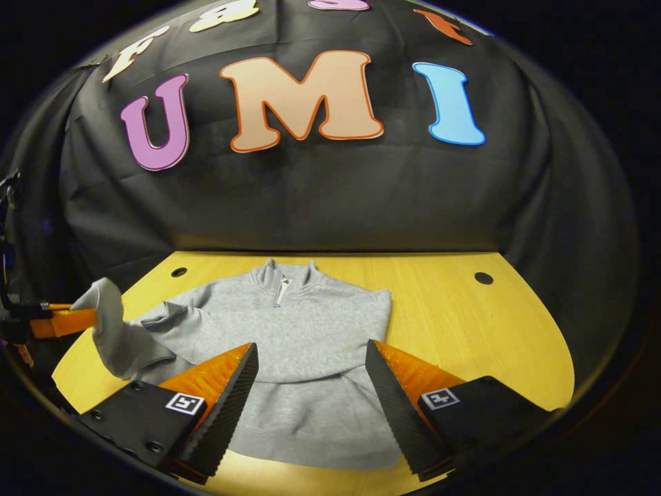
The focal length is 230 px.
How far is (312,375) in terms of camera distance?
25.7 centimetres

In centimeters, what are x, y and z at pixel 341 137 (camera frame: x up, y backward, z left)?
(27.8, -43.7, -2.9)

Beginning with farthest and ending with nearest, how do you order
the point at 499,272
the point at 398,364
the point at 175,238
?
the point at 175,238, the point at 499,272, the point at 398,364

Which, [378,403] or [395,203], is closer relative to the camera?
[378,403]

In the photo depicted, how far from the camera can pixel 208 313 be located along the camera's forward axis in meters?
0.351

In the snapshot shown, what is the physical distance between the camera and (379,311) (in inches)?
14.19

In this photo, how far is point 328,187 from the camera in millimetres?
498

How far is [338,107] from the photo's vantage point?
40.4 centimetres

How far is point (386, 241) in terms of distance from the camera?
21.94 inches

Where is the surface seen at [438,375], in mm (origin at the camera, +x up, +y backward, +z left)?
(-74, -87, -59)

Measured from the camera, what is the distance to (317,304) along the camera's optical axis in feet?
1.297

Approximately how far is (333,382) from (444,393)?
0.250 m

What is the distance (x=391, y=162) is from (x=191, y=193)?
1.734 feet

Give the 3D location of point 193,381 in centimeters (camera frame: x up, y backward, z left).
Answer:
(-7.6, -7.5, 6.7)

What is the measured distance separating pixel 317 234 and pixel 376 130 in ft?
1.062

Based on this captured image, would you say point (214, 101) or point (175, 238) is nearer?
point (214, 101)

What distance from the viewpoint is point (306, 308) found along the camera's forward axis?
15.17 inches

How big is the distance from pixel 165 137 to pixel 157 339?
561 mm

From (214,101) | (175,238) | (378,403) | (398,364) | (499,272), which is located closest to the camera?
(398,364)

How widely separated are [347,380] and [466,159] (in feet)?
1.909

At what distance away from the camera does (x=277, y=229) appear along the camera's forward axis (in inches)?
22.00

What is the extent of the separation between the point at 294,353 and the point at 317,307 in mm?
118
